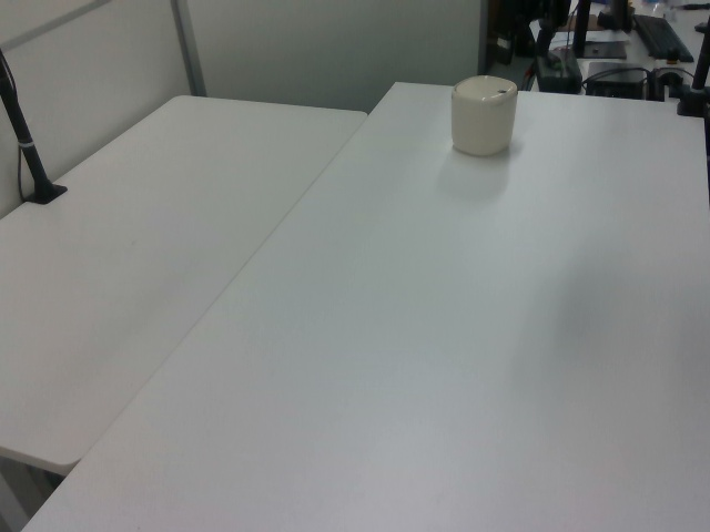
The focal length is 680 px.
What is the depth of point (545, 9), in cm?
99.2
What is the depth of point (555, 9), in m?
0.998
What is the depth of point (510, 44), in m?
0.987
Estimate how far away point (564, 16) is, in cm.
102.9
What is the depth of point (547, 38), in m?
1.041
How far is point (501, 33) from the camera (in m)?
0.964
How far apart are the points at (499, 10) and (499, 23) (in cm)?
2.0
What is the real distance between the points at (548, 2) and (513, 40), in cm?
7.5
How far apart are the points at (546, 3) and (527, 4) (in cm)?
4.3
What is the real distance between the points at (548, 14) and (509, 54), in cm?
9.7
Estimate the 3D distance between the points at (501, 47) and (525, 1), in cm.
6.8
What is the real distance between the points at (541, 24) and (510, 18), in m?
0.115
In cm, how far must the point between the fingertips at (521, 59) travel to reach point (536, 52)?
4.4
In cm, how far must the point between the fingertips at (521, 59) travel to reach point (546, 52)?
4.6
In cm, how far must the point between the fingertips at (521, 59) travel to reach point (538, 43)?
4.7
